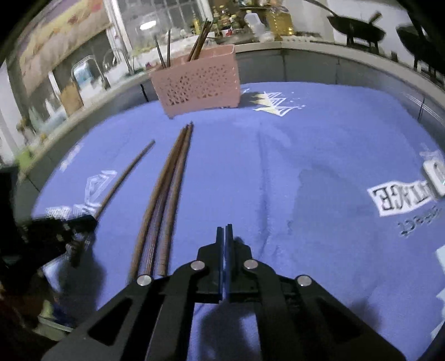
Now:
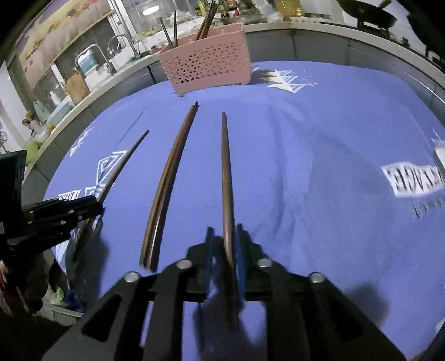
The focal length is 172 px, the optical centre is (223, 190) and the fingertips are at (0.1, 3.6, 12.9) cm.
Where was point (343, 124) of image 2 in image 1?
[331, 146]
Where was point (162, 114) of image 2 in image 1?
[152, 136]
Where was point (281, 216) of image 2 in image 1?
[265, 243]
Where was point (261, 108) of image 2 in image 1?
[249, 133]
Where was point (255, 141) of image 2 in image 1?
[241, 168]
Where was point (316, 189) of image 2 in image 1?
[300, 214]
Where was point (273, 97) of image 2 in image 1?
[261, 121]
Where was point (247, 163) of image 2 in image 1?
[233, 191]
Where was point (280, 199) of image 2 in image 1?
[264, 227]
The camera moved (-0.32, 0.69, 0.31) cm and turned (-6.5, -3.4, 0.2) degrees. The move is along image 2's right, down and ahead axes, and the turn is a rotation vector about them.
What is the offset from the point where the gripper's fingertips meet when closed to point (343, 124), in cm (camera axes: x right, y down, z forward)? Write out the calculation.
Same point in image 1: (331, 146)
Lens distortion: too large to triangulate
Estimated depth ≈ 15.8 cm
Right of the camera ≈ 14.3 cm
Down from the camera ≈ -8.0 cm
From the fingertips = (right, down, depth) - fingertips = (14.3, -8.0, 15.8) - (0.1, 3.6, 12.9) = (14.2, -11.6, 2.9) cm
Is that point where the fingertips would close? no
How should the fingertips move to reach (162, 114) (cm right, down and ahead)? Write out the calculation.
Same point in image 1: (152, 136)
Lens distortion: too large to triangulate
Estimated depth ≈ 27.7 cm
Right of the camera ≈ -11.2 cm
Down from the camera ≈ -13.9 cm
From the fingertips = (right, down, depth) - fingertips = (-11.2, -13.9, 27.7) - (0.1, 3.6, 12.9) = (-11.3, -17.5, 14.8) cm
Is that point where the fingertips would close? no
